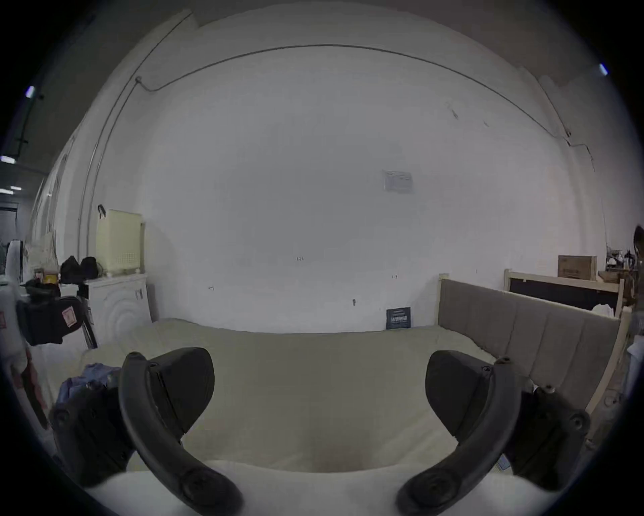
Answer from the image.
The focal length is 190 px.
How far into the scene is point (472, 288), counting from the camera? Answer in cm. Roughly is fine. ~77 centimeters.
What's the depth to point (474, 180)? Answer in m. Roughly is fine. ~1.15 meters.
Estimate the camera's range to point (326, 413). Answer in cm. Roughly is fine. ~45 centimeters.
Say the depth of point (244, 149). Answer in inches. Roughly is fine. ~45 inches.
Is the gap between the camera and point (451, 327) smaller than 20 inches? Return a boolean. False
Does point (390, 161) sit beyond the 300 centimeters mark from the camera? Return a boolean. False
